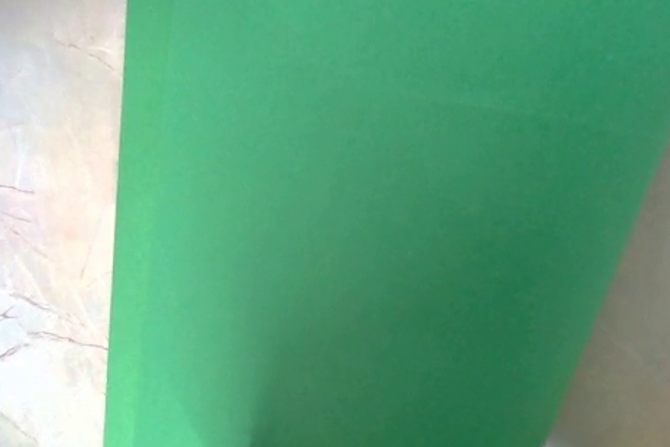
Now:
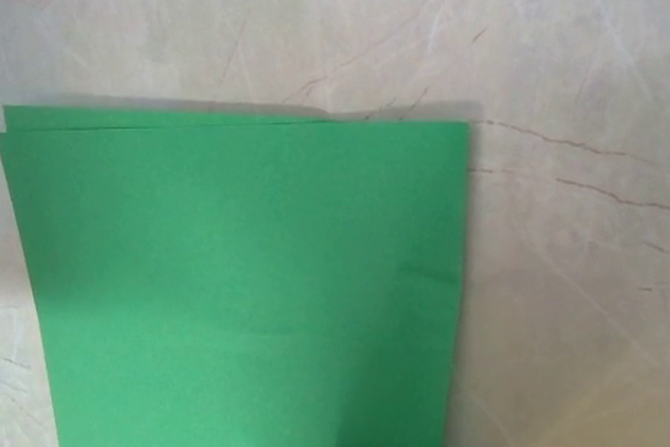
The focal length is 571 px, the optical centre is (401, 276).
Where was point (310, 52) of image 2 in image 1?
out of view
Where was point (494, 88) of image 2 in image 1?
out of view
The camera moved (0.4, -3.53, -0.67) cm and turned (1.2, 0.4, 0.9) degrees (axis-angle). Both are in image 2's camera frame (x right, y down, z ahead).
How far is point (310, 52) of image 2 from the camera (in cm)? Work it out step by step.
Same point in image 1: out of view, so can't triangulate
Depth: about 8.6 cm
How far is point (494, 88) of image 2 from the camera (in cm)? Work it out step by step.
Same point in image 1: out of view, so can't triangulate
Depth: about 7.7 cm
